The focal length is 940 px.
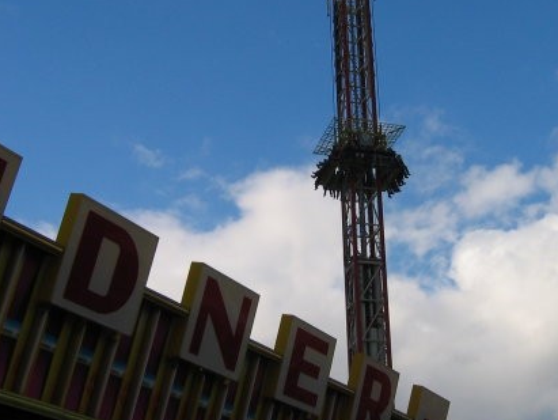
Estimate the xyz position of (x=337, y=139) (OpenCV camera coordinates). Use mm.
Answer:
(4261, -5153, 68320)

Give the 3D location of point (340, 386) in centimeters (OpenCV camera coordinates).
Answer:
(209, 601, 3209)

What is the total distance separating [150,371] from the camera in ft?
84.3

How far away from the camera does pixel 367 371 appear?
33.7m

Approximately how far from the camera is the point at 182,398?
2667cm

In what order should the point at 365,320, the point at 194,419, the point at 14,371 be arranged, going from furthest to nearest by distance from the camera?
the point at 365,320
the point at 194,419
the point at 14,371

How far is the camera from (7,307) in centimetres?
2177

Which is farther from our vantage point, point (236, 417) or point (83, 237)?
point (236, 417)

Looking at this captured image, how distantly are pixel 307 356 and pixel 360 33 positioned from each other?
4384cm

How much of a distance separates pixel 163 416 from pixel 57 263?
5955 millimetres

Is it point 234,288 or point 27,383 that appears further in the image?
point 234,288

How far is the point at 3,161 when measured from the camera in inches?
822

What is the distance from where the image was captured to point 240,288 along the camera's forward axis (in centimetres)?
2770

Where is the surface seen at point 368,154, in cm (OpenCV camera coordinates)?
(640, -397, 6674)

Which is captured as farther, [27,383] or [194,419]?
[194,419]

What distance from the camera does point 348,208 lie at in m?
68.0

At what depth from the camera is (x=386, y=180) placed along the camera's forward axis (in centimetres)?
6821

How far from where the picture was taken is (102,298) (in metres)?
23.4

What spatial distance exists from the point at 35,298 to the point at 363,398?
14709 millimetres

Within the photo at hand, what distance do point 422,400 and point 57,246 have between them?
63.1 feet

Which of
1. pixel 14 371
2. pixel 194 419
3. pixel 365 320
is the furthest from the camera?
pixel 365 320

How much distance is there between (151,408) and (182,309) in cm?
276

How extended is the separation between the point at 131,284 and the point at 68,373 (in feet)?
8.59
